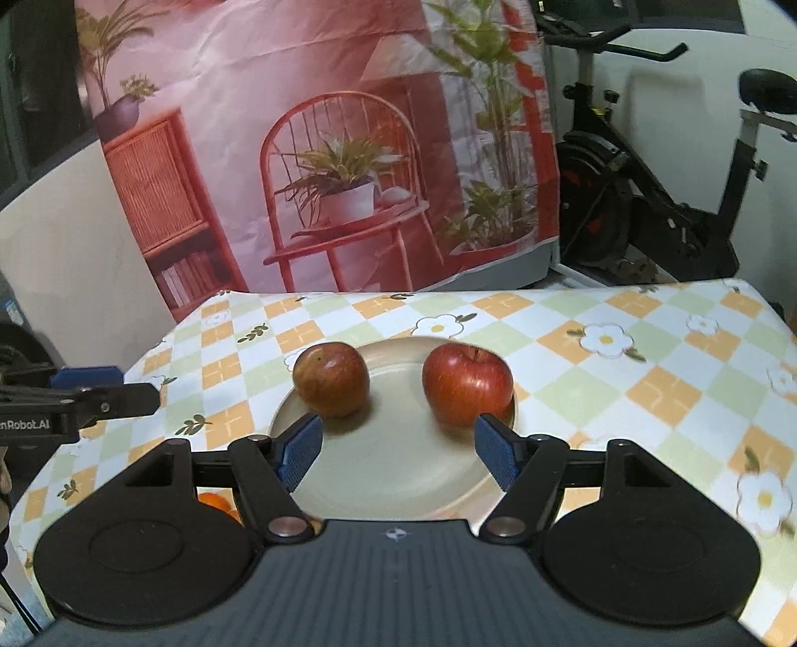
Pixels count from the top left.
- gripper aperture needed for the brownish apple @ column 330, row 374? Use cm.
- 6.2 cm
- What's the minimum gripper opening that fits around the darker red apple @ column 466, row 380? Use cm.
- 6.5 cm
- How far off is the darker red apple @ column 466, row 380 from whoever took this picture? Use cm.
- 24.7 cm
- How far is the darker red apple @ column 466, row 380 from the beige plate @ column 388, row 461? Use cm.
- 8.5 cm
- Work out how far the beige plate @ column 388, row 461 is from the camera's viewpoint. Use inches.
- 10.4 in
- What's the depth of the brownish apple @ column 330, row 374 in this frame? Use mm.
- 286 mm
